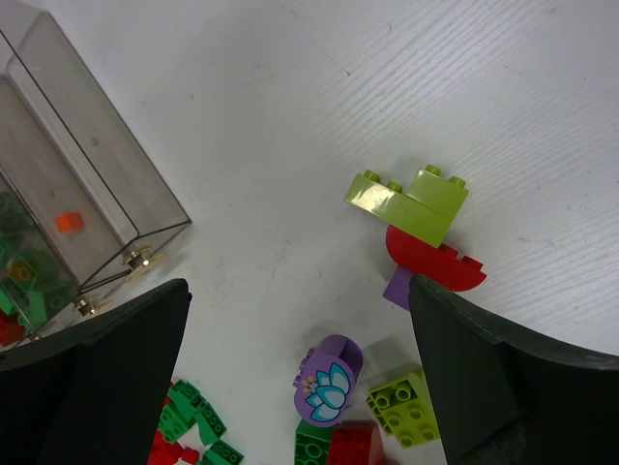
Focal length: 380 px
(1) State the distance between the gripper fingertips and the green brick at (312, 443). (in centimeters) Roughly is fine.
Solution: 21 cm.
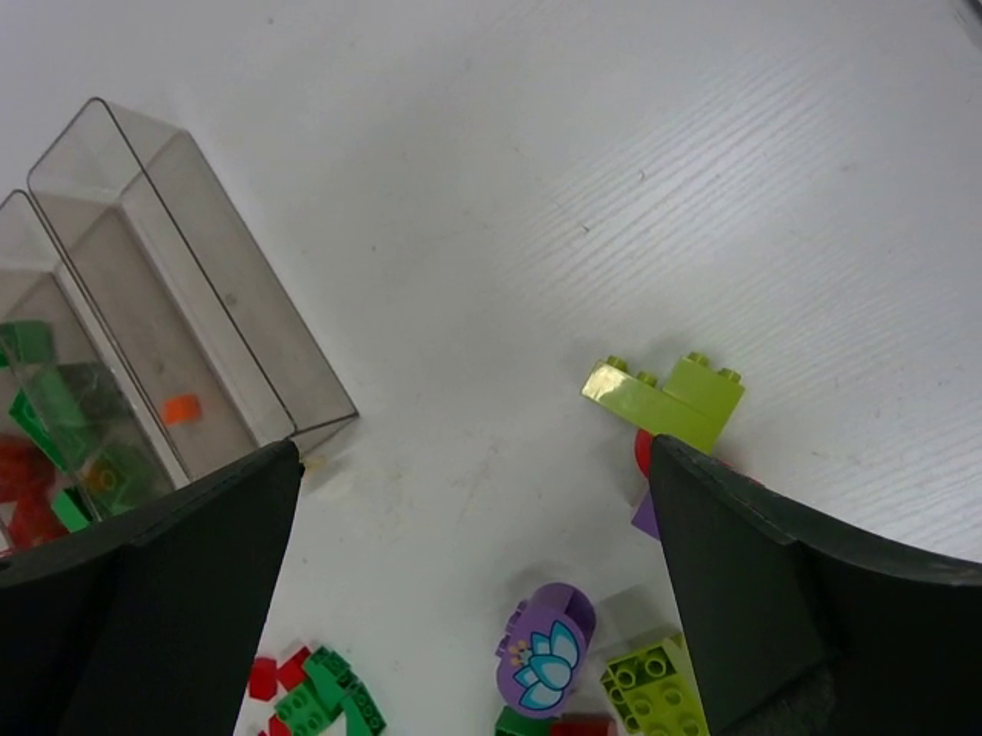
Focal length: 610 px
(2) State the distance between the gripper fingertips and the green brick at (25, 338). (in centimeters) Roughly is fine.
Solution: 43 cm.
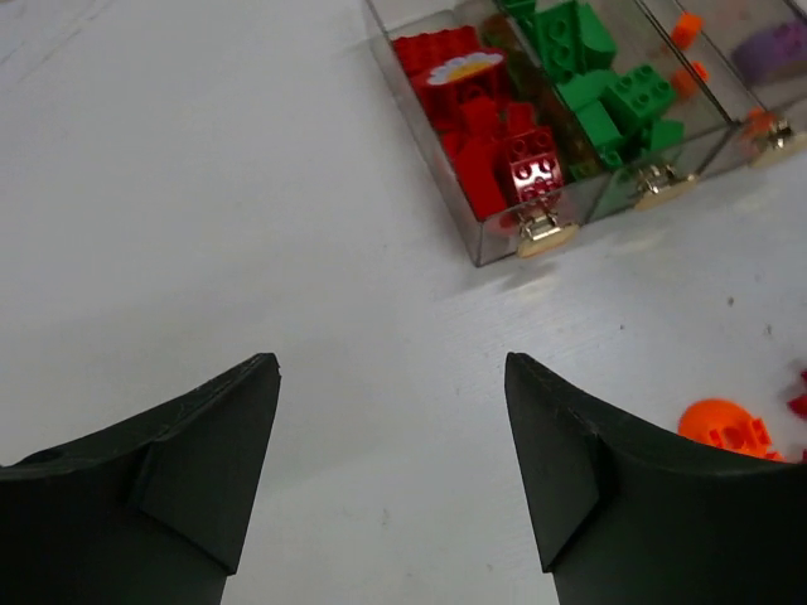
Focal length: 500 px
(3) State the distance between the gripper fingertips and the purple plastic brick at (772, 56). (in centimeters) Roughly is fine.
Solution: 38 cm.
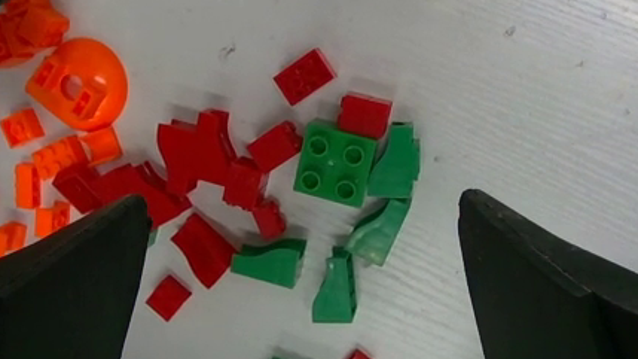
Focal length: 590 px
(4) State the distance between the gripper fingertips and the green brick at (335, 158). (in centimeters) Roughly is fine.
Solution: 11 cm.
